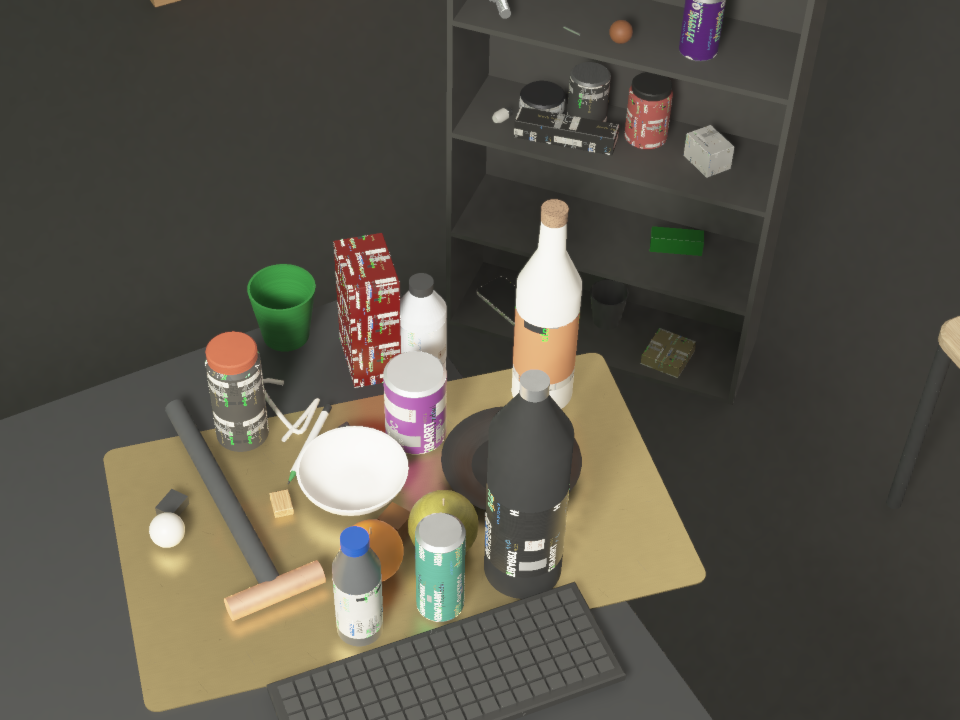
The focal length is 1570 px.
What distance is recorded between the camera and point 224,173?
3571 millimetres

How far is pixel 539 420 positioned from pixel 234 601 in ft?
1.342

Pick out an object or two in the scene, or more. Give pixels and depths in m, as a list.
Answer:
- hammer [241,528]: 1.774 m

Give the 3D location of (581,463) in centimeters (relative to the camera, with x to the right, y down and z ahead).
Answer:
(12.1, 12.3, 186.2)

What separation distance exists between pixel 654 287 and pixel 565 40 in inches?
21.09

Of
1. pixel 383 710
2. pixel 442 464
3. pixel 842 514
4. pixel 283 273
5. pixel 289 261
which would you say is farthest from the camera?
pixel 289 261

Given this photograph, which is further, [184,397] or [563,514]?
[184,397]

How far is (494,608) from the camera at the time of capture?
1.722 m

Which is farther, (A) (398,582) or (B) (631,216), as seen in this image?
(B) (631,216)

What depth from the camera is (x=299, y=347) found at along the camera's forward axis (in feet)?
6.588

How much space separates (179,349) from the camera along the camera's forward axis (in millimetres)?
3187

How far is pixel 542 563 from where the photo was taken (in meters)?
1.704

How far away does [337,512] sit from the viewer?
1.785 metres

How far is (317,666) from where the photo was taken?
1.681m

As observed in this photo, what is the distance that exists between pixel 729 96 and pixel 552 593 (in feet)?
4.542

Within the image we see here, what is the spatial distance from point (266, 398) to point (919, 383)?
1.680 metres

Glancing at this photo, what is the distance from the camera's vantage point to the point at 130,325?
3232 millimetres

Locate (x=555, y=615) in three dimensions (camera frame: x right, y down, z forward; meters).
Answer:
(0.082, 0.279, 1.711)
